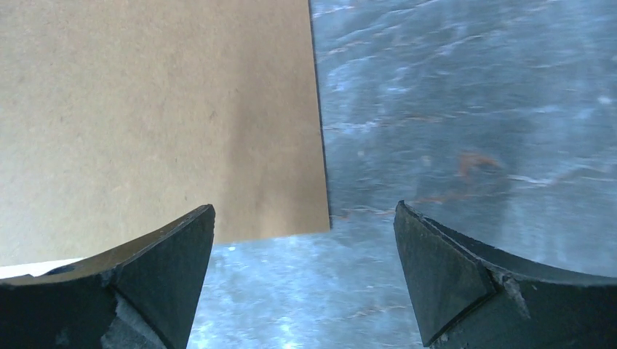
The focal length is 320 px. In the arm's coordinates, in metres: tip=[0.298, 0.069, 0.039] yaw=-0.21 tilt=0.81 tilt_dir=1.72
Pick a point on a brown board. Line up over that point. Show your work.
Brown board: at (159, 109)
Spot straight below the gripper: (323, 197)
Gap right in the image: about -0.099 m
Gap up in the image: about 0.051 m
Image right, in the arm's axes = (cos(yaw), sin(yaw)) = (cos(-0.21), sin(-0.21)) = (0.978, -0.208)
Image up, in the arm's axes = (-sin(yaw), cos(yaw)) = (0.208, 0.978)
Move = gap right * image right + gap up * image up = -0.099 * (0.978, -0.208) + 0.051 * (0.208, 0.978) = (-0.086, 0.070) m
Goal = tip + move = (0.298, 0.069) + (-0.086, 0.070) = (0.212, 0.139) m
Length of the move = sqrt((-0.086)^2 + 0.070^2) = 0.111 m
Lined up before the move (within 0.02 m)? 0.111 >= 0.02, so no
